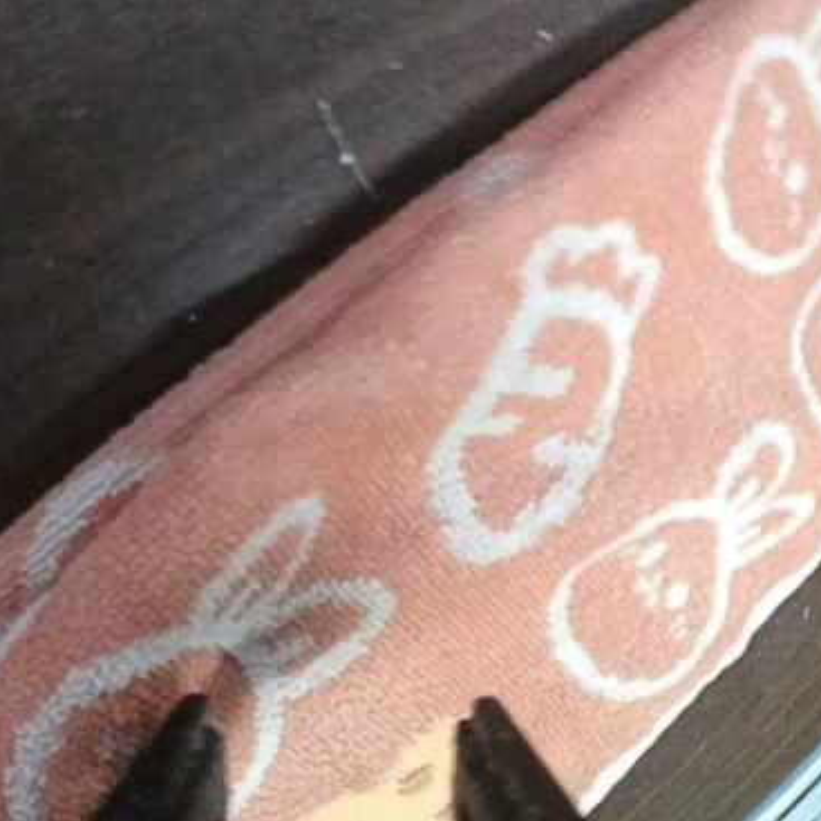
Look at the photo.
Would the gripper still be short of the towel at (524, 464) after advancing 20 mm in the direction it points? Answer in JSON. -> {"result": true}
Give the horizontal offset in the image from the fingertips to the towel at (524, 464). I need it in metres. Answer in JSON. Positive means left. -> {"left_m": -0.03}
